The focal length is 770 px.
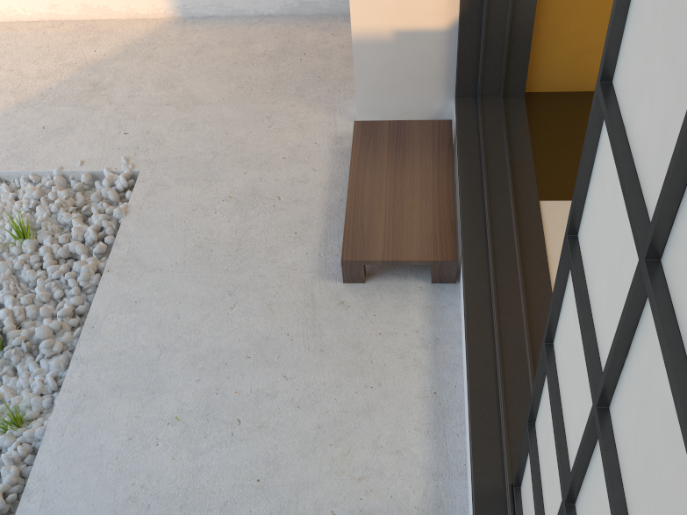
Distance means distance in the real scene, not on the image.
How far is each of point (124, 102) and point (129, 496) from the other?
1785mm

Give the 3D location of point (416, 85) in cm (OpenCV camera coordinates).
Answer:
(26, -62, 285)

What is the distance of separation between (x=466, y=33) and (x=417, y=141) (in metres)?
0.38

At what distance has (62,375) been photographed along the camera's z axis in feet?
7.51

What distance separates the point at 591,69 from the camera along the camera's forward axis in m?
2.75

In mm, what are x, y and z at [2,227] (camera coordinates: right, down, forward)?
(-1110, -95, 2563)

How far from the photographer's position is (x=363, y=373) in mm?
2166

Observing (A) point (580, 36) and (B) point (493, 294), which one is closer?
(B) point (493, 294)

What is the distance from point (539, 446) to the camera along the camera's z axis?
147 centimetres

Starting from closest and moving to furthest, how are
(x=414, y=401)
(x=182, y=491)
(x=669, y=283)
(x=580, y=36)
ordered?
(x=669, y=283) < (x=182, y=491) < (x=414, y=401) < (x=580, y=36)

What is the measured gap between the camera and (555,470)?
4.23 ft

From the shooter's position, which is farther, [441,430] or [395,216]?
[395,216]

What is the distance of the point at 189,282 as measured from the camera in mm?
2461

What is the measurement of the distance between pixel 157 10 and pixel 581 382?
10.1ft

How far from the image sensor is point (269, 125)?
9.92 feet

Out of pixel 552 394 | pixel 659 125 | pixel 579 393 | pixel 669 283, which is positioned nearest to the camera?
pixel 669 283

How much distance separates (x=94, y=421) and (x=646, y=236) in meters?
1.73

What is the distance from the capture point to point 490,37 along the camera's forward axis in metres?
2.65

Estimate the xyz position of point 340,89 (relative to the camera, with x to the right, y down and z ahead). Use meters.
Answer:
(-0.01, -0.67, 3.16)

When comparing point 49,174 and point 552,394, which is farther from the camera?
point 49,174

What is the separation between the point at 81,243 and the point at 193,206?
15.4 inches

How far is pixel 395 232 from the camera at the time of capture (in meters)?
2.41

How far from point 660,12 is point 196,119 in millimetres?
2474
